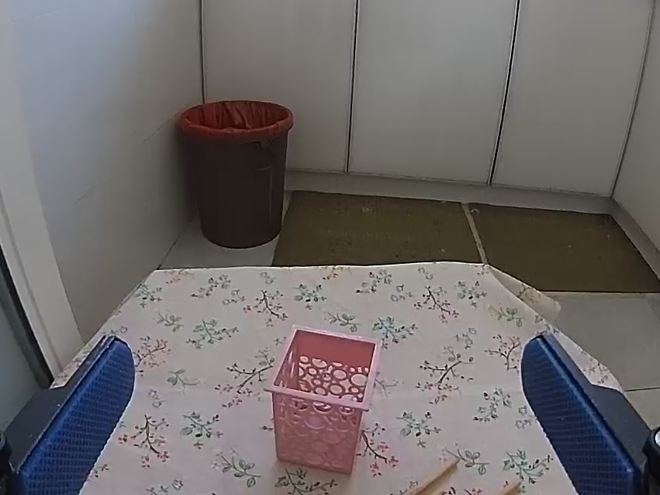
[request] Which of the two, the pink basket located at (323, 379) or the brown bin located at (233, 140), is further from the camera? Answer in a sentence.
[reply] Of the pink basket located at (323, 379) and the brown bin located at (233, 140), the one sitting further away is the brown bin.
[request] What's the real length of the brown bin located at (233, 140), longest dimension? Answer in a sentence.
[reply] The longest visible dimension of the brown bin located at (233, 140) is 36.9 centimetres.
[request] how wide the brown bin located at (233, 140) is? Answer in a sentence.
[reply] From the image, the width of the brown bin located at (233, 140) is estimated at 22.2 centimetres.
